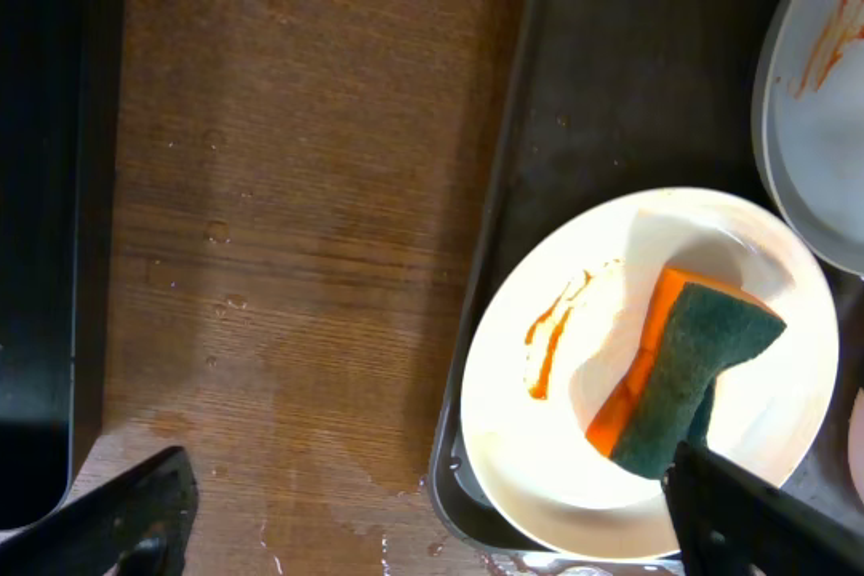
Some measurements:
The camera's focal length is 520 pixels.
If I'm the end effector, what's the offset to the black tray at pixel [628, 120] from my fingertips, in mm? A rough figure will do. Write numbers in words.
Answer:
Right eighty-eight millimetres, then up thirty-eight millimetres, then forward one hundred seventy-four millimetres.
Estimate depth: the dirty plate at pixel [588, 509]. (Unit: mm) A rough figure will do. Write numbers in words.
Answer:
Two hundred seventy-six millimetres.
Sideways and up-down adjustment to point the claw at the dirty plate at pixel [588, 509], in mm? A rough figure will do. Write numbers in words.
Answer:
Right eighty-two millimetres, then down one hundred fifty-five millimetres.
